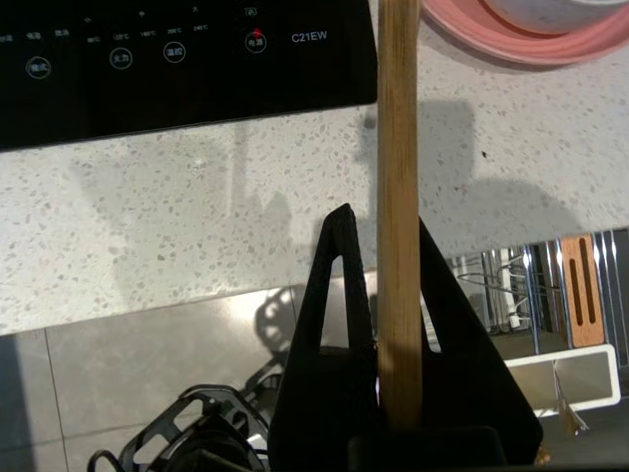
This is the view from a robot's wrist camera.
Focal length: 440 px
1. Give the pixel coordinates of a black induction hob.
(111, 61)
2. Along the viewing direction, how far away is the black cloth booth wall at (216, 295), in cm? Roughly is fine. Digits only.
No black cloth booth wall visible
